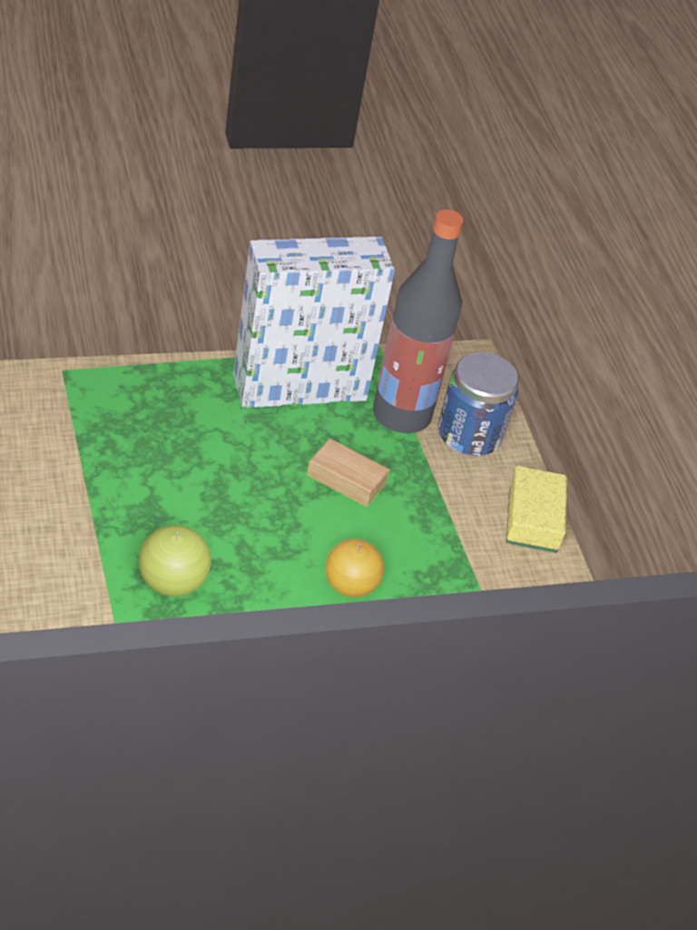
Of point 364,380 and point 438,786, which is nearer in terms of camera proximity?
point 438,786

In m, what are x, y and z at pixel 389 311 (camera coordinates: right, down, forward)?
(0.085, -0.318, 3.097)

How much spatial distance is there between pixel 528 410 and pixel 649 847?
1780mm

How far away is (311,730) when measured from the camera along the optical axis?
978mm

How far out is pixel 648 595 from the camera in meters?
0.958

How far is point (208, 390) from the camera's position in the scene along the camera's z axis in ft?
6.059

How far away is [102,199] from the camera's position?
3.212m

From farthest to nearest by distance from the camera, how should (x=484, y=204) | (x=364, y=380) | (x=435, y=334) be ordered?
1. (x=484, y=204)
2. (x=364, y=380)
3. (x=435, y=334)

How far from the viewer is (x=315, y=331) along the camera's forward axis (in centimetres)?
177.0

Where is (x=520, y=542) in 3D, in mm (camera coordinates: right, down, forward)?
(200, 90, 1744)

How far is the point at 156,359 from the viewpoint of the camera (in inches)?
73.84

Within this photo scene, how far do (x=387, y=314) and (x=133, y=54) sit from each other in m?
1.050

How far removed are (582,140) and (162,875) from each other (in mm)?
2882

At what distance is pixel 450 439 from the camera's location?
5.998 feet

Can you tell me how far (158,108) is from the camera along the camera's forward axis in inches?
136.91

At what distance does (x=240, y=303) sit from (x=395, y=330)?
1.327 m

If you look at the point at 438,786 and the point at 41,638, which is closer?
the point at 41,638
